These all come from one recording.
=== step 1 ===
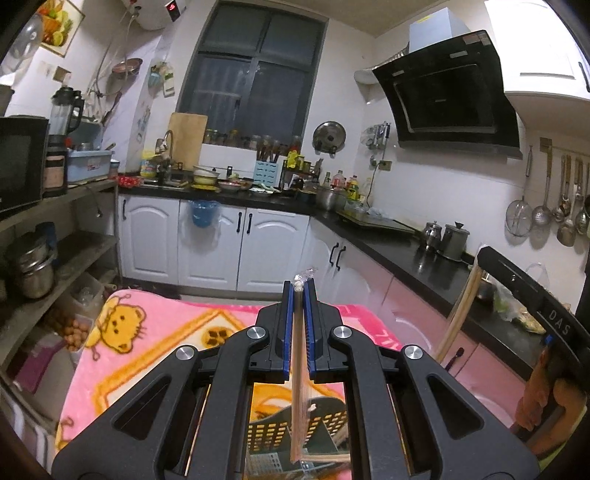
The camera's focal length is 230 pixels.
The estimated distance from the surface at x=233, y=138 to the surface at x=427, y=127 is 5 ft.
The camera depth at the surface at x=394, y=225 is 4 ft.
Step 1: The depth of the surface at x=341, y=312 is 2 ft.
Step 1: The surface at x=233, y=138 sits 6 ft from the camera.
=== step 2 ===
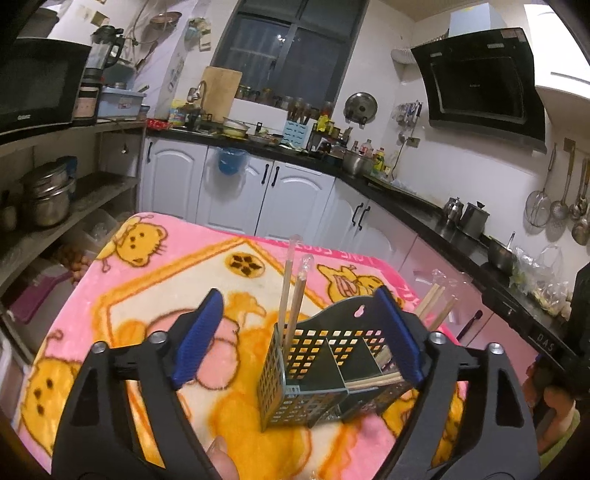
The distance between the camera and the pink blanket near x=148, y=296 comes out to 1 ft.
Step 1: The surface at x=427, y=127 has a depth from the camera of 3 ft.
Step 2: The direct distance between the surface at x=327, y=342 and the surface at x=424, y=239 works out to 2 ft.
